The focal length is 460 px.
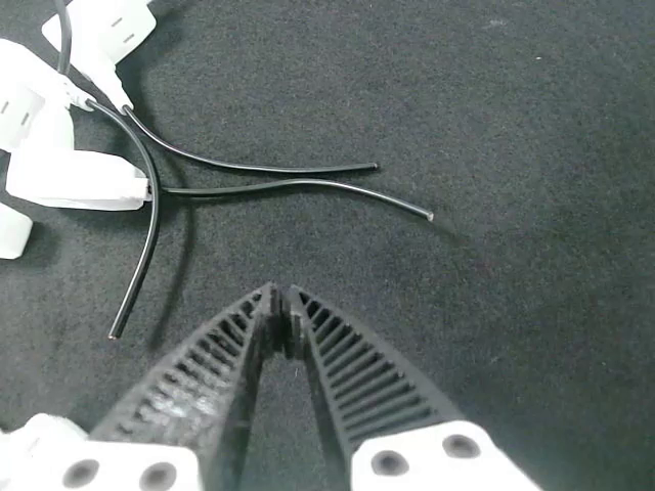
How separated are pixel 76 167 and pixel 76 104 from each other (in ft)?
0.142

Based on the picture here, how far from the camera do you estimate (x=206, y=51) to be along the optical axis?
24.4 cm

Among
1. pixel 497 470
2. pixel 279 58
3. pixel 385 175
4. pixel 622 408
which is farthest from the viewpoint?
pixel 279 58

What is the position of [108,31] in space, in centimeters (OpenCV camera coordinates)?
(-10.6, -10.4, 23.3)

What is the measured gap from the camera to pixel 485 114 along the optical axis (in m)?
0.203

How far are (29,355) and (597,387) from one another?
0.745 ft

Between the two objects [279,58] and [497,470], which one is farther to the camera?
[279,58]

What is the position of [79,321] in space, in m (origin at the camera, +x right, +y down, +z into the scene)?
(-0.106, 0.036, 0.205)

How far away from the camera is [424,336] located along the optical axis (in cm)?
17.6

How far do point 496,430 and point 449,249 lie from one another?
0.067m

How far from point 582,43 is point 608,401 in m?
0.150

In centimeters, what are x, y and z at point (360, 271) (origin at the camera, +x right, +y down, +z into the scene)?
(1.6, 1.3, 18.9)

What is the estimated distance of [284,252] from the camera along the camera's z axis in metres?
0.198

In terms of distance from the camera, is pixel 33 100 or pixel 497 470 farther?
pixel 33 100

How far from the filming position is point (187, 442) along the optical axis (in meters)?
0.078

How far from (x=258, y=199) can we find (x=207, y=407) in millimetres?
133

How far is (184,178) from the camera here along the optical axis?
220mm

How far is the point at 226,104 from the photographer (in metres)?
0.230

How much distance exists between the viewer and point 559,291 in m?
0.173

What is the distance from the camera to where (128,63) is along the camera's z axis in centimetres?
25.0

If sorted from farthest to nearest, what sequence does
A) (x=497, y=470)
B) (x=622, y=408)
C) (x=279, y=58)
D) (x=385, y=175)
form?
1. (x=279, y=58)
2. (x=385, y=175)
3. (x=622, y=408)
4. (x=497, y=470)

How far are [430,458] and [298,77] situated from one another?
0.192 m

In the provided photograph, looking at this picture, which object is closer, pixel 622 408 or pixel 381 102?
pixel 622 408
